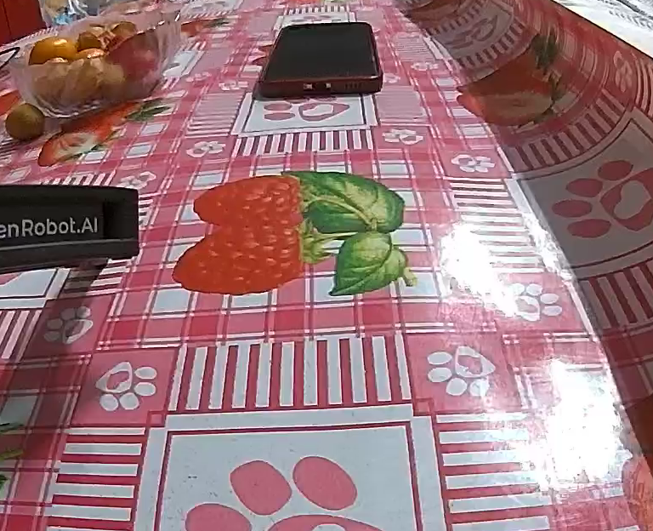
- How far is the point at 319,366 from where the picture was taken?
- around 5.8 inches
- Hey, which is nearer the camera, the point at 365,115 or the point at 337,292?
- the point at 337,292
- Which of the point at 373,173 and the point at 36,347 is at the greater distance from the camera?
- the point at 373,173
- Estimate the real-world distance between the point at 437,264 and the point at 36,347.
- around 5.5 inches
- Is it the case that the point at 265,189 lies farther from the camera than the point at 437,264? Answer yes or no.
- yes
